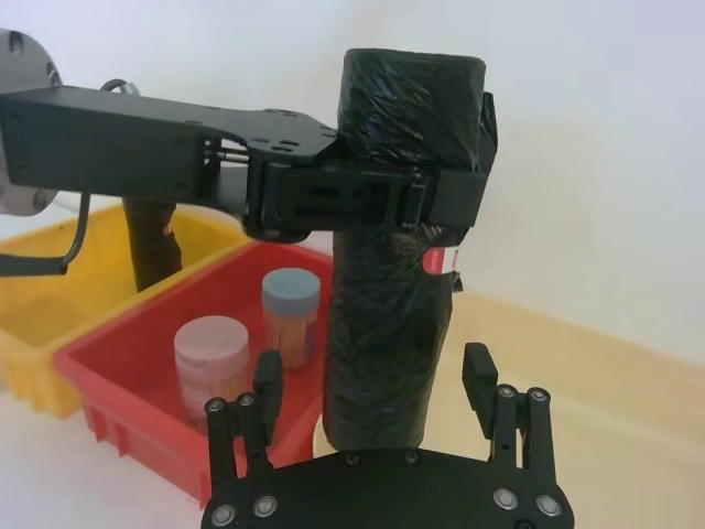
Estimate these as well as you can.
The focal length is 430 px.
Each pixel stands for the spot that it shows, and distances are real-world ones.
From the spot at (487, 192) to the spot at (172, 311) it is 11.3 inches.
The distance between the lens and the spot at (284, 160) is 4.4 inches.
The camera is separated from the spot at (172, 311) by 14.4 inches.
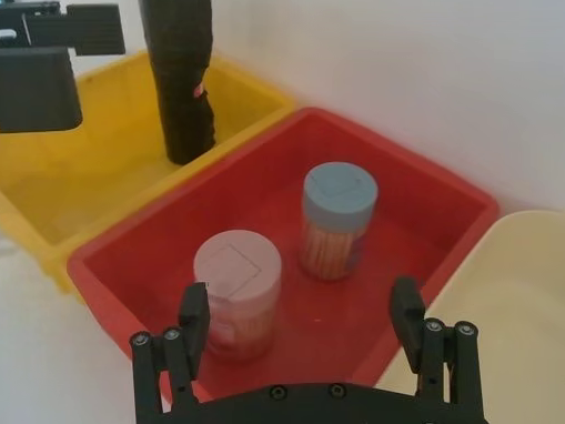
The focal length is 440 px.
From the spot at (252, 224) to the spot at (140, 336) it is 9.1 inches.
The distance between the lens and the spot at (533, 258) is 12.6 inches.
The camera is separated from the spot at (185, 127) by 15.5 inches.
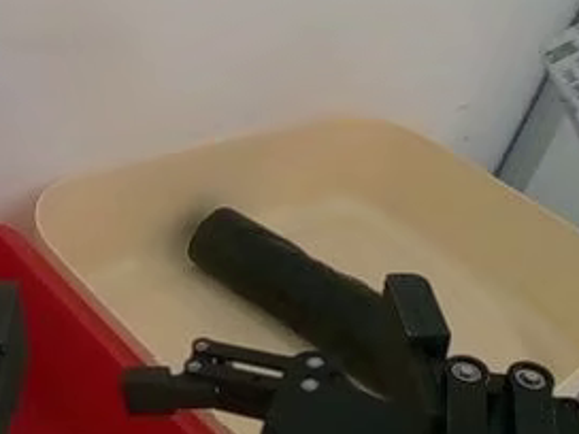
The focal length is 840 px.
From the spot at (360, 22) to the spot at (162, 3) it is 7.5 inches.
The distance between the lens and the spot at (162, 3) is 17.5 inches.
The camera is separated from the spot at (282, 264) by 20.8 inches.
